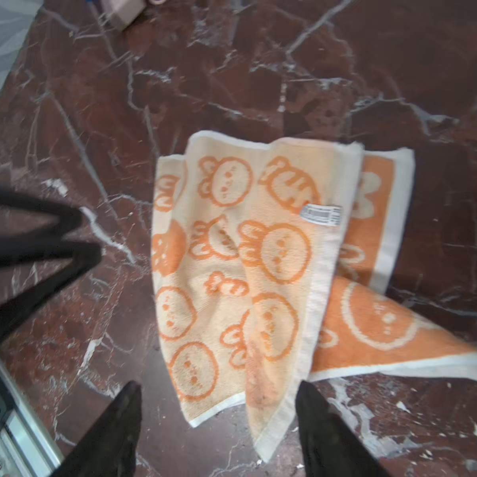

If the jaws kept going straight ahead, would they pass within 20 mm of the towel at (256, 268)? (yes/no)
No.

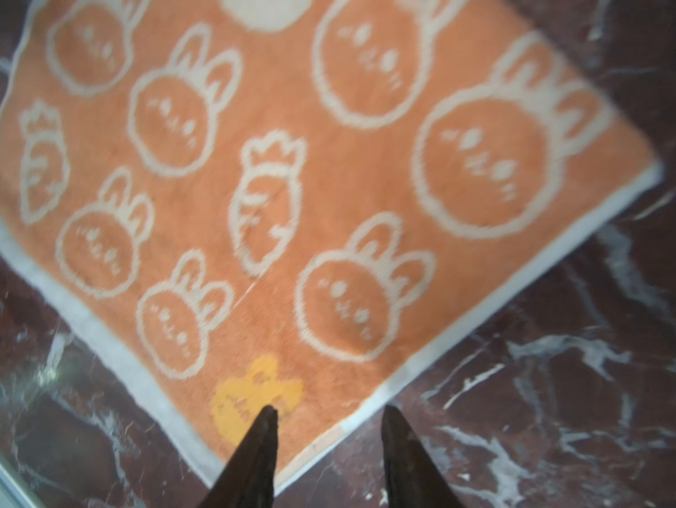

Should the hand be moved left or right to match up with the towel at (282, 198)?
left

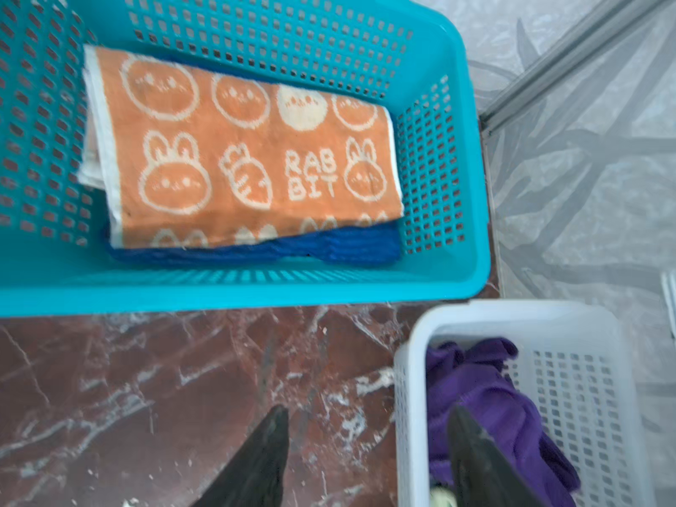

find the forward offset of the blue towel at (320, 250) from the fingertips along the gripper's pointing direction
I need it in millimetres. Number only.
202

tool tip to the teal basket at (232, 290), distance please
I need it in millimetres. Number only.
118

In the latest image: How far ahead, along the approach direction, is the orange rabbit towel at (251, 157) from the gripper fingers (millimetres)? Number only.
216

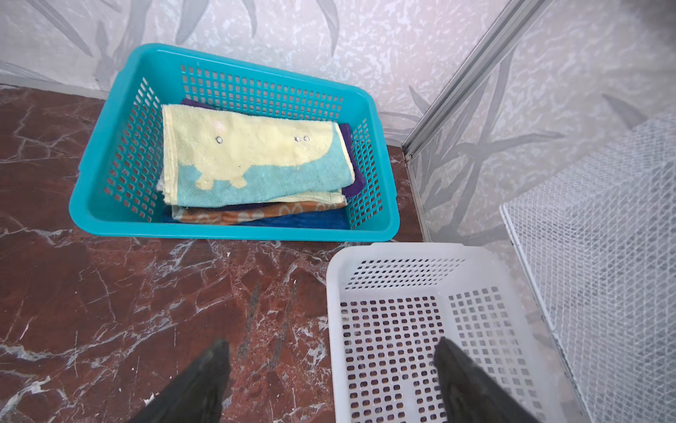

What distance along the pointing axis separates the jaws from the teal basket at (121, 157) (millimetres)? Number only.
210

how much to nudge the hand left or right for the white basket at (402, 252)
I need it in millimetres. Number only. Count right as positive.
+96

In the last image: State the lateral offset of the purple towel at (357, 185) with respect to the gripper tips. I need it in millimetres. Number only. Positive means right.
+48

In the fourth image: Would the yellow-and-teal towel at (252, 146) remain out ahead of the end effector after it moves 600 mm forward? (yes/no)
No.

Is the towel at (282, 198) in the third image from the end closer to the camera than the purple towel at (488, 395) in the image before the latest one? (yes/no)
Yes.

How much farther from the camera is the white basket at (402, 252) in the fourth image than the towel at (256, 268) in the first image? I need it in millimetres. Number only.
75

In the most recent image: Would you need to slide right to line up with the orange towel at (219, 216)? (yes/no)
No.

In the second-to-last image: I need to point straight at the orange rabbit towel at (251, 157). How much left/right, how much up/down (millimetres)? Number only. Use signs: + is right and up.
(-102, +43)

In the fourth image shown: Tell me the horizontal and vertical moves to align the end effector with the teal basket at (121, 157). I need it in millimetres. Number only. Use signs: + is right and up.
(-234, +18)

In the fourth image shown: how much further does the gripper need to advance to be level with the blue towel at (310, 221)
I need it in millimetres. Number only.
280

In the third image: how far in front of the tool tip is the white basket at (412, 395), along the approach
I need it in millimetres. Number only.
80

